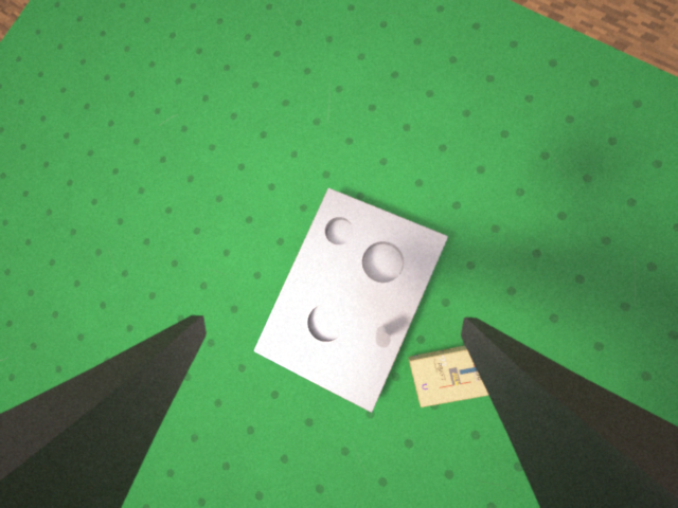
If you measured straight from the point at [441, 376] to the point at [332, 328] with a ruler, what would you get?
about 11 cm
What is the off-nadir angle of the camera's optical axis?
about 10 deg
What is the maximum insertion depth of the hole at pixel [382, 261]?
about 2 cm
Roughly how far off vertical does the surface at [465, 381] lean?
about 90 deg
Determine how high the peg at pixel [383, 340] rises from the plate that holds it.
about 4 cm
